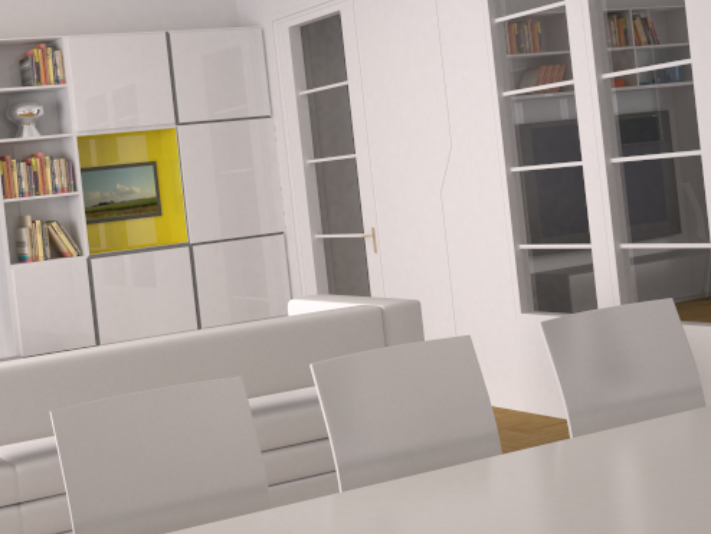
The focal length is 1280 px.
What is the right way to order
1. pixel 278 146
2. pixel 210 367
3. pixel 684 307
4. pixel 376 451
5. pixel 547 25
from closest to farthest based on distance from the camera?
pixel 376 451 < pixel 210 367 < pixel 684 307 < pixel 547 25 < pixel 278 146

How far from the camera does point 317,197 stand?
8.78m

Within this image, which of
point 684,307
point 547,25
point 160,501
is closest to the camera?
point 160,501

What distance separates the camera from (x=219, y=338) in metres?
4.63

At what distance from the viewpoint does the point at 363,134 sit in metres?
8.01

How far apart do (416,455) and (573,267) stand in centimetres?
354

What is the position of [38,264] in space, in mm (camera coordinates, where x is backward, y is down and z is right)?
(-8158, -15, -2060)

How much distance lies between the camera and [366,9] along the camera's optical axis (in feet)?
25.6

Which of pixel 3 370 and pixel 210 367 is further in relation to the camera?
pixel 210 367

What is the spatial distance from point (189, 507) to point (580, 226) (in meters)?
3.97

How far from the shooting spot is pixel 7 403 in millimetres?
4228

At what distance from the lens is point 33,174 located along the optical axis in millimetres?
8190

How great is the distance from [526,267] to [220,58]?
301 cm

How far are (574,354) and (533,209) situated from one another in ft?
10.9

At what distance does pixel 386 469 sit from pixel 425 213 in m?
4.49

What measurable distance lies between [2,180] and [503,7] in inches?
135

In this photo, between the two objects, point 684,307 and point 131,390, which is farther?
point 684,307

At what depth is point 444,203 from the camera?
291 inches

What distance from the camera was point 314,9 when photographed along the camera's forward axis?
8.30 metres

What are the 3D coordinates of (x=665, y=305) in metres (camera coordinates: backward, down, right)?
(-3.71, 0.11, 0.87)

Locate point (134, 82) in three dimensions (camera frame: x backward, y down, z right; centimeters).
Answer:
(-847, -124, -149)

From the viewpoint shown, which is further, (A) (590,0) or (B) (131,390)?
(A) (590,0)

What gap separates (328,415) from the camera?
3.10 m
